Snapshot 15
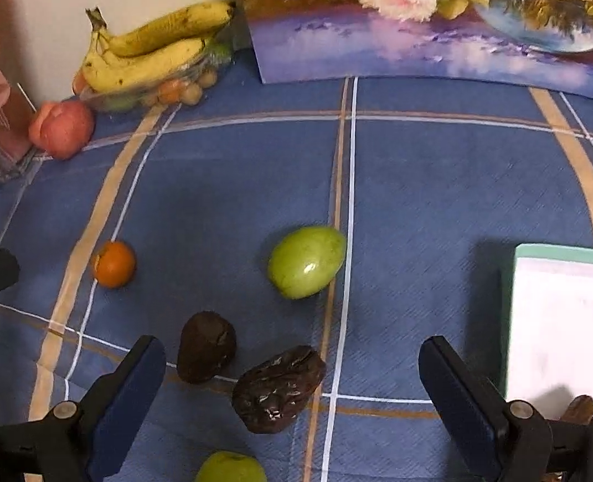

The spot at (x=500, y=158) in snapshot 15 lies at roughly 9.0 inches from the camera.
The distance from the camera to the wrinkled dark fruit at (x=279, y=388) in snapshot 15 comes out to 6.3 inches.
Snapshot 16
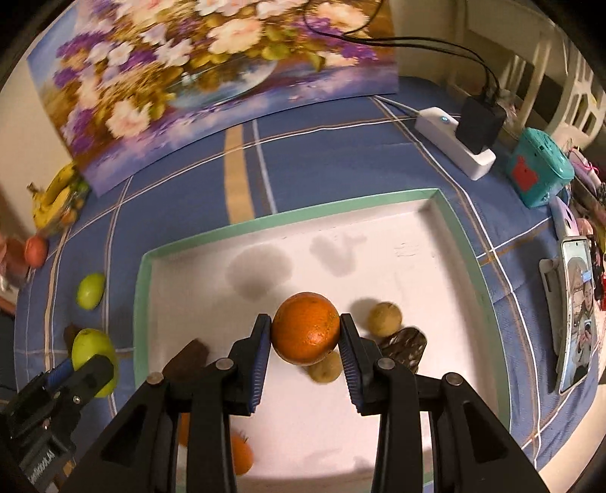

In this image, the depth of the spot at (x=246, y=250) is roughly 8.2 inches.
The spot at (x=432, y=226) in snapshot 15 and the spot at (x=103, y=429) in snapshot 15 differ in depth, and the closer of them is the spot at (x=103, y=429) in snapshot 15.
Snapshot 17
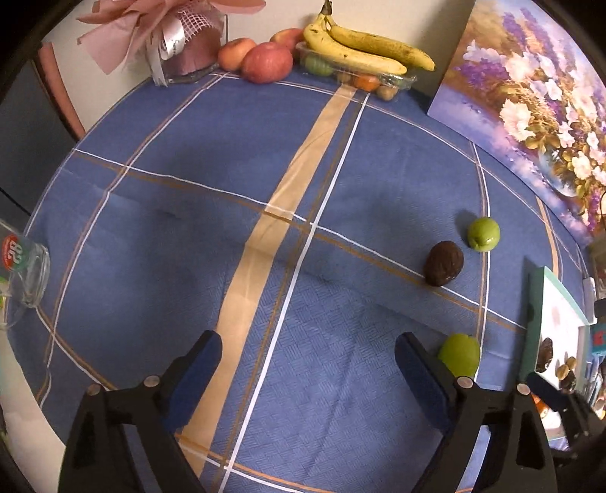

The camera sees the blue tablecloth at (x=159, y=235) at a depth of 6.9 inches.
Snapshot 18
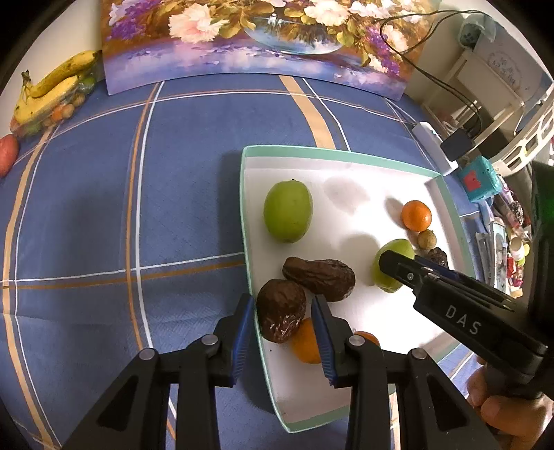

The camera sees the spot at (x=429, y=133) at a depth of 11.6 inches.
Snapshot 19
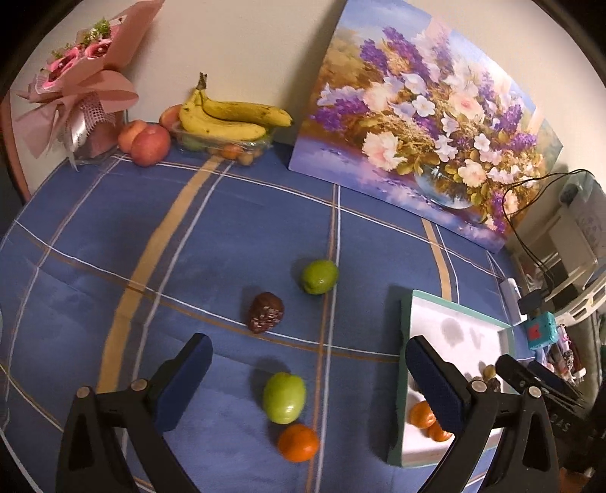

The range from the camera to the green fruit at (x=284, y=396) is 7.0 inches.
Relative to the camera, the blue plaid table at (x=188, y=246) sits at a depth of 10.3 inches.
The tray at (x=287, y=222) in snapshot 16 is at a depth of 7.7 inches.
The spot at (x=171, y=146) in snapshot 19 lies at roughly 14.0 inches from the camera.
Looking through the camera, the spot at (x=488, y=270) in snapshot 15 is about 7.5 inches away.
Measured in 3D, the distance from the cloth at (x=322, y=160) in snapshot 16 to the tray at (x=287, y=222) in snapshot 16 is 3.9 inches.
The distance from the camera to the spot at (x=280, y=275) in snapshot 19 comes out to 11.0 inches.
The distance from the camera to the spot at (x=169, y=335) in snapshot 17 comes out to 6.0 inches.
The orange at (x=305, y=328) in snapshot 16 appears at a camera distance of 4.0 inches.
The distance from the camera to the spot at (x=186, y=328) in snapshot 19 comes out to 8.4 inches.
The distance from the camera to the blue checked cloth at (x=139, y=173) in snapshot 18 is 6.5 inches.
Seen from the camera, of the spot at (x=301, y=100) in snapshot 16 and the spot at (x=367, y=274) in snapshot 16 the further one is the spot at (x=301, y=100) in snapshot 16.
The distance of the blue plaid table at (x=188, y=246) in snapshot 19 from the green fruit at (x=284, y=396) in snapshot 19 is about 8.0 inches.
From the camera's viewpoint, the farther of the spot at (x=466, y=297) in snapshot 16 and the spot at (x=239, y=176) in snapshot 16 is the spot at (x=239, y=176) in snapshot 16.
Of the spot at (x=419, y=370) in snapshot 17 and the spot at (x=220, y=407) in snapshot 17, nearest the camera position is the spot at (x=419, y=370) in snapshot 17.
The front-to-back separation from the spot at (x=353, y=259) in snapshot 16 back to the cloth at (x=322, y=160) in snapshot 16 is 2.0 inches.
